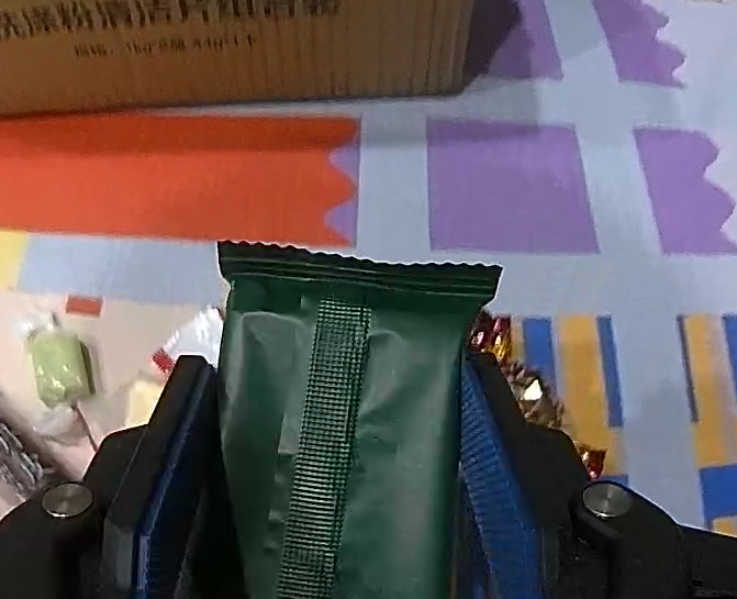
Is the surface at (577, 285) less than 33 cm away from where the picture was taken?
yes

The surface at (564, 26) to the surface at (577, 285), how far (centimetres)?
They're about 14 cm apart.

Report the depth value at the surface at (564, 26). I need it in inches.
Depth: 12 in.

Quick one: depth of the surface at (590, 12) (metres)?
About 0.30 m.

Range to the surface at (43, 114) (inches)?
Roughly 10 in.

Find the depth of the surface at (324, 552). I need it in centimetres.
That's 11 cm.

